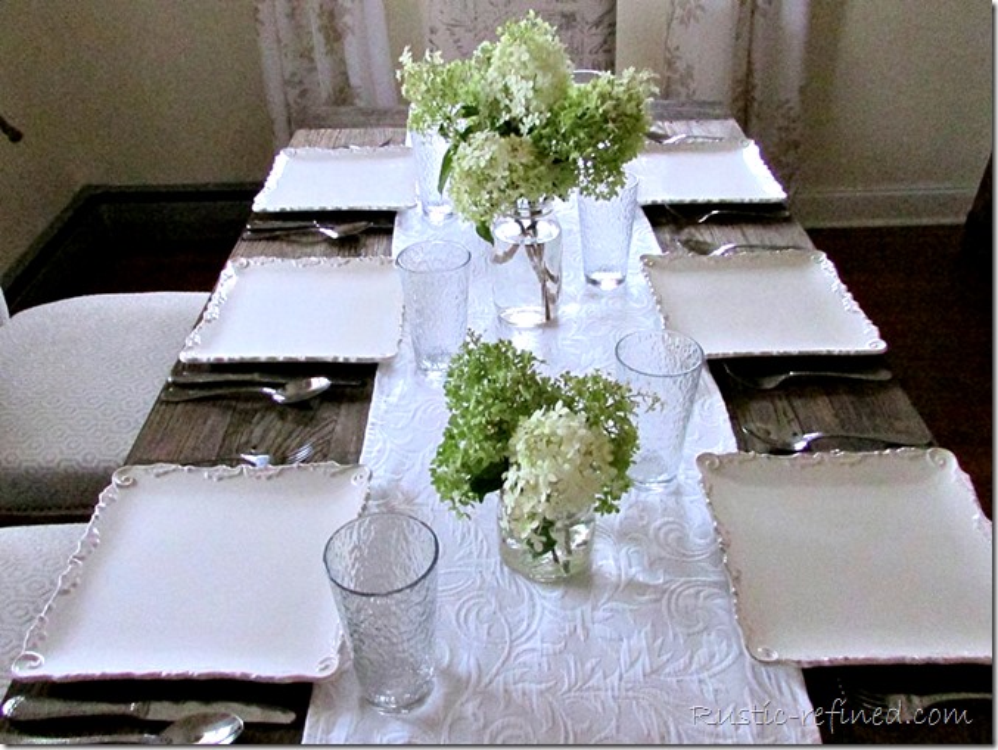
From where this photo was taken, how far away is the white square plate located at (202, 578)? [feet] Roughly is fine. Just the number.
4
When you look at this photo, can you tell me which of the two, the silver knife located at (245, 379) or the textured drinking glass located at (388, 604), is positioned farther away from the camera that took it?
silver knife
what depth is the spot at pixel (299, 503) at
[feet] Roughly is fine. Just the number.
4
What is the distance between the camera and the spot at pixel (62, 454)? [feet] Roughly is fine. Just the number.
6
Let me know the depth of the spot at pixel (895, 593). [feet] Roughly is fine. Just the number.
4
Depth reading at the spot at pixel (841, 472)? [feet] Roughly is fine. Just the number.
4
